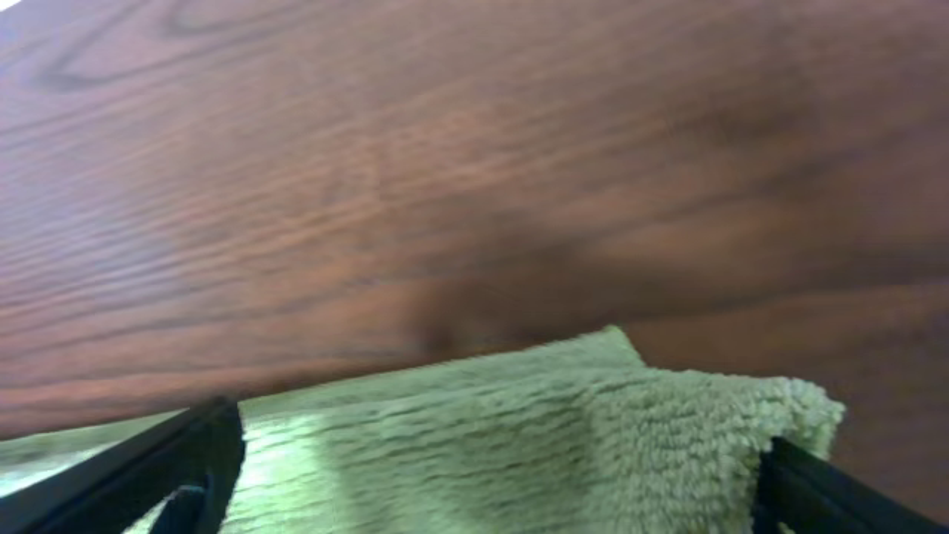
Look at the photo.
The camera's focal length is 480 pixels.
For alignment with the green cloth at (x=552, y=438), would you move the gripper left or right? right
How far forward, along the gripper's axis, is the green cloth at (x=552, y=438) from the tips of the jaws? 2.1 cm
